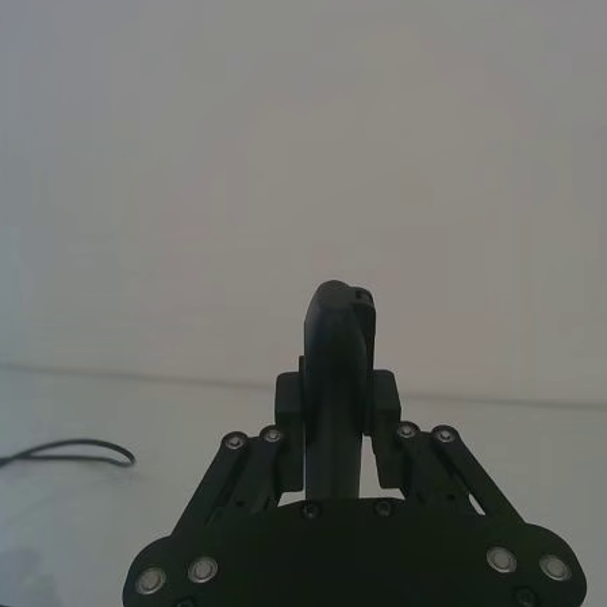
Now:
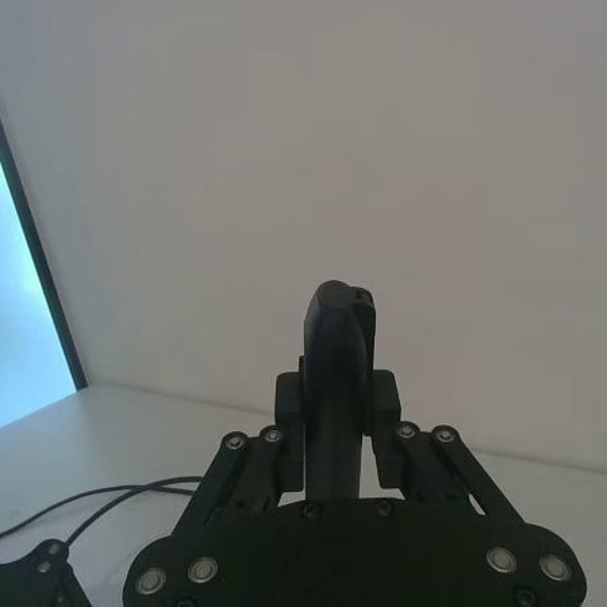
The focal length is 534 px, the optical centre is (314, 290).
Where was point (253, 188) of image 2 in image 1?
[134, 143]
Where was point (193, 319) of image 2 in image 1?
[75, 286]
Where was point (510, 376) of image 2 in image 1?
[392, 321]
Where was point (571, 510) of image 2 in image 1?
hidden
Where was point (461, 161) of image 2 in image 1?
[341, 114]
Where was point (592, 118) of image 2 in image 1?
[457, 73]
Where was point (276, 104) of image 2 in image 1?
[155, 54]
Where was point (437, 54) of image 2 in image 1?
[316, 7]
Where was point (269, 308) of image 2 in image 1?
[157, 270]
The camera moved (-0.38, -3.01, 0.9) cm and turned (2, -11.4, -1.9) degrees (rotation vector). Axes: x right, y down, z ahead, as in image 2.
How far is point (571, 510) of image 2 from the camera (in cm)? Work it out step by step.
In image 1: hidden, so can't triangulate
Estimated depth ~ 45.8 cm
